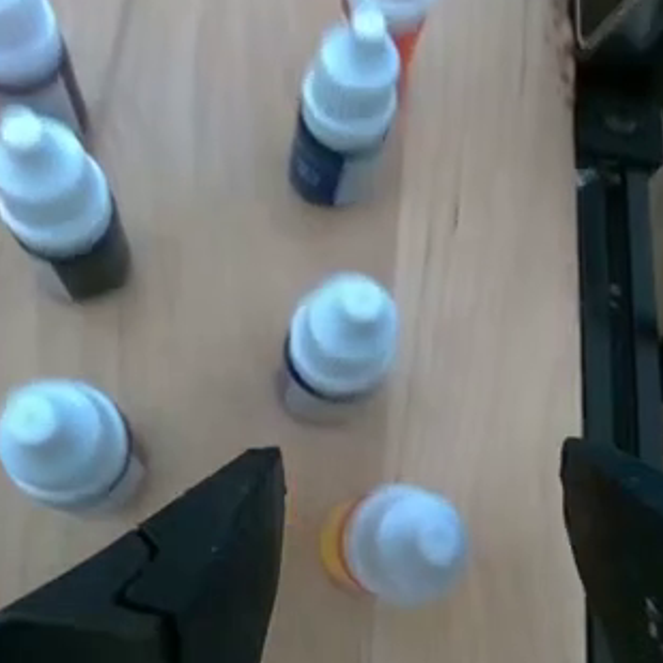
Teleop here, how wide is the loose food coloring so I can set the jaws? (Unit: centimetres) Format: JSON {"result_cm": 1.7}
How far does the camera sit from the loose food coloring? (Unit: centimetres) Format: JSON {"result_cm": 10.5}
